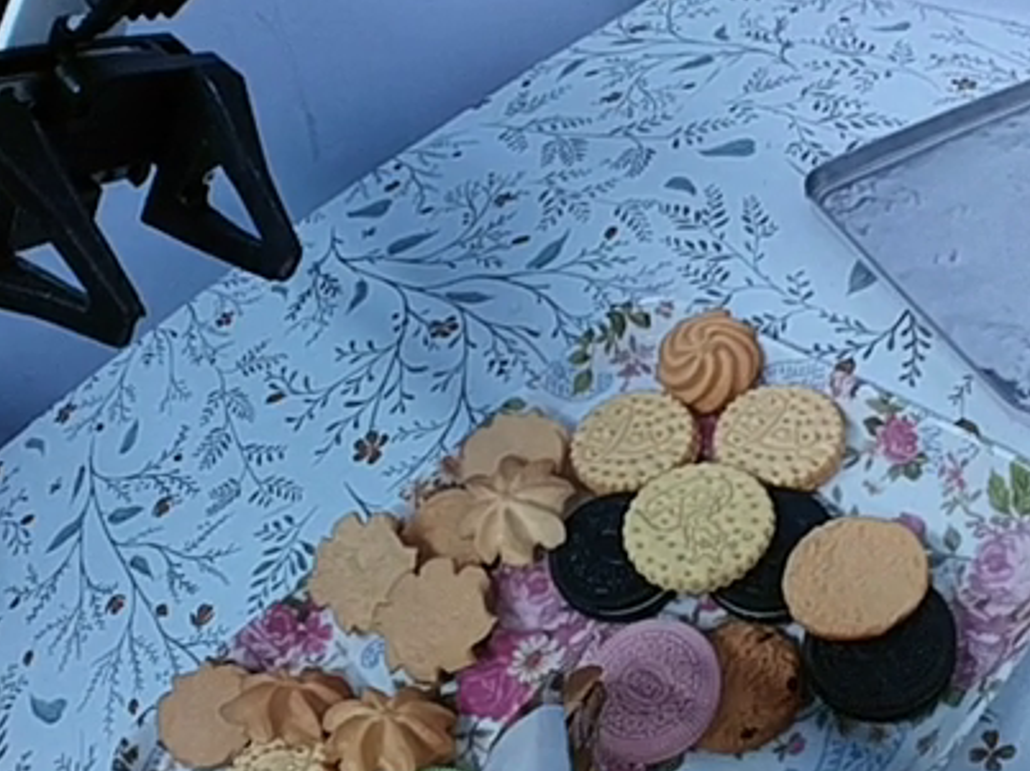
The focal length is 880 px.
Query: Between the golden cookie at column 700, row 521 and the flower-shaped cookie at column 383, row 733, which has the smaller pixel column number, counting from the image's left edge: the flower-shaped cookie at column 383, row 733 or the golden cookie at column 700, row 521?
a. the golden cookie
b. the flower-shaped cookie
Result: b.
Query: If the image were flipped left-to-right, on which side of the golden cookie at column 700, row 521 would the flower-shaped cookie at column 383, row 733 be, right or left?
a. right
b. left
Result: a.
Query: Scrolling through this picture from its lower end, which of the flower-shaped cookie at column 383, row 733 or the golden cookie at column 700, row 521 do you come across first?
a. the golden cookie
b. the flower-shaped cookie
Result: b.
